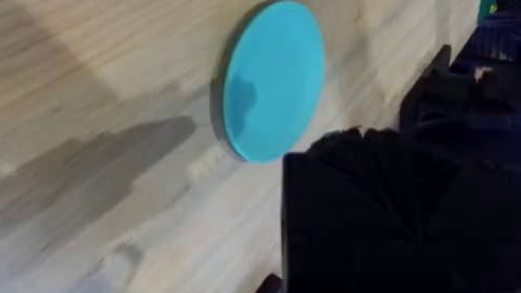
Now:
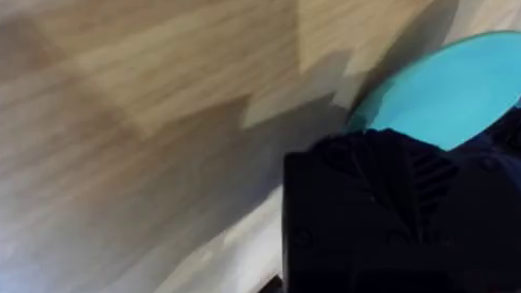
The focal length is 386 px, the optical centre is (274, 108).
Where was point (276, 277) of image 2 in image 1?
[272, 276]
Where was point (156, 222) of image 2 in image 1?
[64, 155]
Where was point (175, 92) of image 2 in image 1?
[30, 47]
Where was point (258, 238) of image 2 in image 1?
[204, 208]
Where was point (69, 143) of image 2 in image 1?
out of view
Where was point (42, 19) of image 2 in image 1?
out of view
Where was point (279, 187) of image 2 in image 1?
[194, 150]
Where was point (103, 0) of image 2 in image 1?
out of view
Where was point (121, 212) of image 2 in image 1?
[26, 137]
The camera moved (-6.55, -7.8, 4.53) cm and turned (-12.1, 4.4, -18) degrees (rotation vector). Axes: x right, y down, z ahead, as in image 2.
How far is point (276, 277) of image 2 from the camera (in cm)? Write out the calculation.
Match in image 1: (272, 276)
Lens distortion: small
Corrected for the turn = (272, 276) rotated by (12.1, -4.4, 18) degrees = (207, 175)
Shift in y = 175 − 277 = -102 px
Pixels from centre = 175 − 108 = 67 px
Depth = (focal length × move down − pixels from centre × move ahead) ÷ shift = (386 × (-7.8) − 67 × 4.53) ÷ (-102) = (-3010.8 − 303.51) ÷ (-102) = -3314.31 ÷ (-102) = 32.5 cm
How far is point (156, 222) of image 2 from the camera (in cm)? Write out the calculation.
Match in image 1: (64, 155)
Lens distortion: small
Corrected for the turn = (64, 155) rotated by (12.1, -4.4, 18) degrees = (29, -2)
Shift in y = -2 − 222 = -224 px
Pixels from centre = -2 − 108 = -110 px
Depth = (focal length × move down − pixels from centre × move ahead) ÷ shift = (386 × (-7.8) − (-110) × 4.53) ÷ (-224) = (-3010.8 − (-498.3)) ÷ (-224) = -2512.5 ÷ (-224) = 11.2 cm
